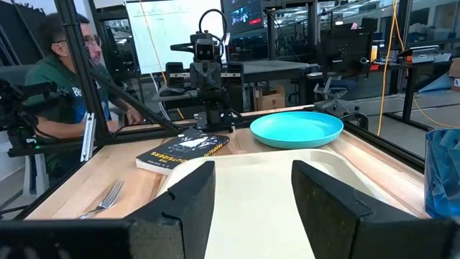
Question: Say whether the arm needs to shift left or right to align with the fork at (108, 202).
(A) left
(B) right
Answer: (A)

Question: In this wrist-cam shot, is the dark blue cup at (438, 185) on the left or the right side of the fingers?
(A) right
(B) left
Answer: (A)

Question: How far forward is the fork at (108, 202), measured from the fingertips along where the gripper points?
(A) 74 centimeters
(B) 25 centimeters
(C) 15 centimeters
(D) 43 centimeters
Answer: (B)

Question: Check the wrist cam and decide if the hand goes up or down to aim at the fork at (108, 202).
(A) up
(B) down
Answer: (B)

Question: How far ahead, along the approach direction, is the dark blue cup at (438, 185) from the gripper fingers?
(A) 16 centimeters
(B) 25 centimeters
Answer: (A)

